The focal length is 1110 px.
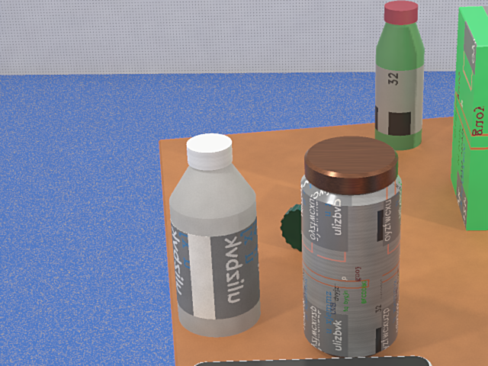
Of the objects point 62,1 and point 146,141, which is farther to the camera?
point 62,1

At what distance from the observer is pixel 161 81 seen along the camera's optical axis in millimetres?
3421

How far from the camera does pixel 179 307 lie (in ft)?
2.56

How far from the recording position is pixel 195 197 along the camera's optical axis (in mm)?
730

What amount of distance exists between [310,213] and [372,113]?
246.4cm

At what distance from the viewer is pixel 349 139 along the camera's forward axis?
0.72 metres

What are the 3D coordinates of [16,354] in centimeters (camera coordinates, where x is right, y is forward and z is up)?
(-44.4, 215.8, -33.4)

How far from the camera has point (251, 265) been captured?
0.76 m

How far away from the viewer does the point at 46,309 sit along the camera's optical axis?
2.29 m

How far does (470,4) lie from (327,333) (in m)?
2.71

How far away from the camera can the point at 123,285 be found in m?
2.37

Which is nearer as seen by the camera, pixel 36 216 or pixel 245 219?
pixel 245 219

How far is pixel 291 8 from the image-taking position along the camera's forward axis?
3346mm

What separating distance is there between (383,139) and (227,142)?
0.33 meters

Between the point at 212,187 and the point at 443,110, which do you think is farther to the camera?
the point at 443,110

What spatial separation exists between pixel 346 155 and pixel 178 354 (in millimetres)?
181

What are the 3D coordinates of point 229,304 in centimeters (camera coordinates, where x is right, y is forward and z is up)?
(-1.0, 75.8, -8.3)

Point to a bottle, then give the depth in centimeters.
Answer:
(399, 78), 99.2 centimeters
